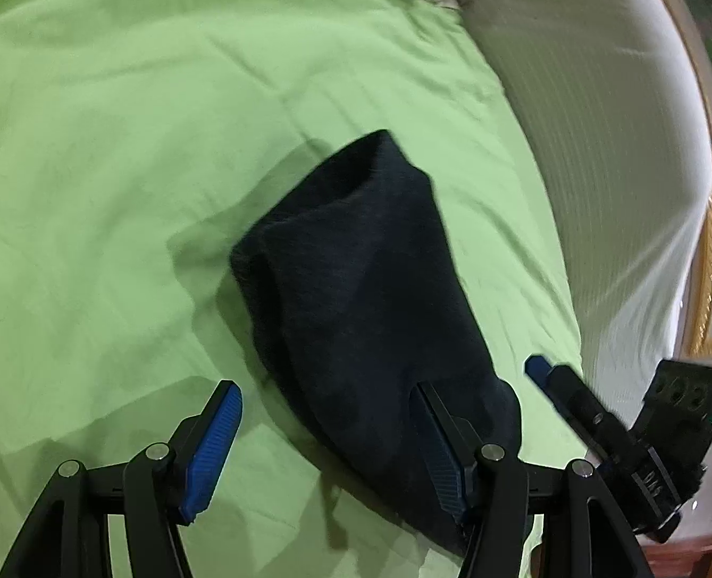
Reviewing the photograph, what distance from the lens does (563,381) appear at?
8.63 inches

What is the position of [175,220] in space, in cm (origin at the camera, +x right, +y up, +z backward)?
(-6.9, 2.8, -11.4)

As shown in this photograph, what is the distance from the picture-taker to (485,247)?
0.346 metres

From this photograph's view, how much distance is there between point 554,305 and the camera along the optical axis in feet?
1.781

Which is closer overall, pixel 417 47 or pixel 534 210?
pixel 417 47

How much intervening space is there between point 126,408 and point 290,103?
168mm

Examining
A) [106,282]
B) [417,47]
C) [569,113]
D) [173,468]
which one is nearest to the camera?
[173,468]

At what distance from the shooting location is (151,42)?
0.098m

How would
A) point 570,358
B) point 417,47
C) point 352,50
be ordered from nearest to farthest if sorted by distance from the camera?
point 352,50 → point 417,47 → point 570,358

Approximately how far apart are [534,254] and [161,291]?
0.482 metres

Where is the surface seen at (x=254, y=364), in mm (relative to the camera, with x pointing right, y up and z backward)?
(-43, -32, -135)

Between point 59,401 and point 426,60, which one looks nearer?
point 59,401

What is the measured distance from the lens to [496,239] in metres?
0.373

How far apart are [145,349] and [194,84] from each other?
0.118 metres

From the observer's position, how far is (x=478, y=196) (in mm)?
338

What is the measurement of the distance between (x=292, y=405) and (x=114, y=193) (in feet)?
0.390

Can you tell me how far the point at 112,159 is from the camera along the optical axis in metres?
0.092

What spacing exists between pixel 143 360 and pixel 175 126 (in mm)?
96

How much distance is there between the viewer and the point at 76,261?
8.3 centimetres

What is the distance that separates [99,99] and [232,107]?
0.065 meters

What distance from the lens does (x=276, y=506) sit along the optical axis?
0.134 meters

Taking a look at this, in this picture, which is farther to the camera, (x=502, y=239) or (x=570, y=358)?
(x=570, y=358)

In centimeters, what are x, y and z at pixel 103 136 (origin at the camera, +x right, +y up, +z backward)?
(-9.3, 6.0, -8.8)
